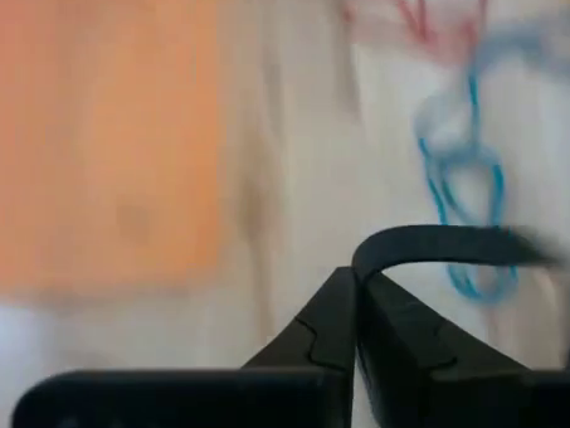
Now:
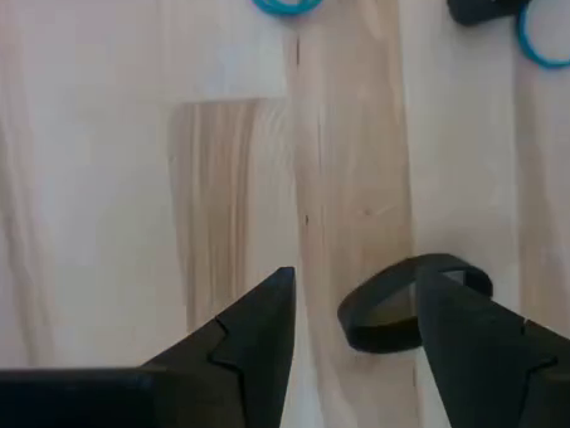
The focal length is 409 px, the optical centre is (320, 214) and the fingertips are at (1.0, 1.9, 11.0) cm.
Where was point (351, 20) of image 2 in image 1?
[536, 302]
